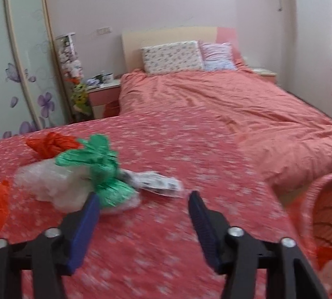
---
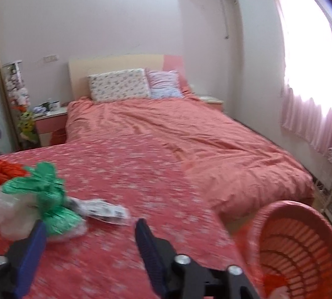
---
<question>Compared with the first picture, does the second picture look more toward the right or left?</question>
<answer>right</answer>
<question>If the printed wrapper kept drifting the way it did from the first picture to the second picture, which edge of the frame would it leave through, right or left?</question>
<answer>left</answer>
